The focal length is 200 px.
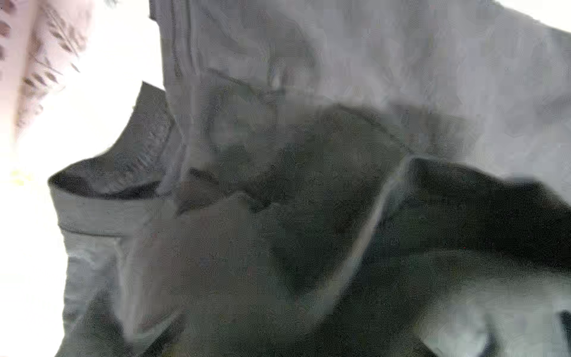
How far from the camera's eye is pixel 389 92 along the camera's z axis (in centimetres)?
11.0

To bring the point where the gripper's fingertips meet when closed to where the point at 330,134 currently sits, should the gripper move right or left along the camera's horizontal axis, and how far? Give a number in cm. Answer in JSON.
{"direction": "right", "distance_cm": 2.6}

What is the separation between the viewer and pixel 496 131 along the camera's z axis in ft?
0.353

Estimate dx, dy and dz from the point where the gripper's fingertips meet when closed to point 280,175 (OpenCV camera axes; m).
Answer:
(-0.002, -0.053, 0.019)

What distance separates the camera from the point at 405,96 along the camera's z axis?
0.359ft

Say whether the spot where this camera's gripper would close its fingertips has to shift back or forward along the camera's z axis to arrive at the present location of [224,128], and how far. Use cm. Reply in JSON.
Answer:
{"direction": "forward", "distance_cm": 1.9}

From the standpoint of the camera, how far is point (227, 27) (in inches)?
4.37

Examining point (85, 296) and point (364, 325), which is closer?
point (364, 325)

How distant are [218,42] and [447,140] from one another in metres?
0.135

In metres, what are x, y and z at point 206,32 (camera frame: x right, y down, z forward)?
(-0.044, -0.076, 0.112)

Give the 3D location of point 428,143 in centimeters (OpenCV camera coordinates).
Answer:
(7.8, -1.8, 10.9)

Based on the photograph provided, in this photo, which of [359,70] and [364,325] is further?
[359,70]

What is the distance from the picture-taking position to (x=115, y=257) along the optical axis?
116mm

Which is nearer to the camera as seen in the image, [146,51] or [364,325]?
[364,325]

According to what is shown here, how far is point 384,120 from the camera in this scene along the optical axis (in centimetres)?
11.1

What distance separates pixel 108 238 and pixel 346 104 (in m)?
0.152

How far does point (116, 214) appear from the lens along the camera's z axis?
11.3 centimetres

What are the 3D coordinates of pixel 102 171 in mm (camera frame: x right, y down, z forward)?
(-105, -4, 114)

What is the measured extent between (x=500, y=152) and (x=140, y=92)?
0.205 meters

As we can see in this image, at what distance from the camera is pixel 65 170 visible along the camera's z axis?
11.3 cm

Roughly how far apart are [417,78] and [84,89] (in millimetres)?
191

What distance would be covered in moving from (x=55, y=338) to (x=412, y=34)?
262 mm

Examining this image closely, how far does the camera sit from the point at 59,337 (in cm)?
11.9

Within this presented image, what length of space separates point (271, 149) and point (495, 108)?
12.3 centimetres

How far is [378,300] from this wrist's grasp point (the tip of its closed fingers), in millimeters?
41
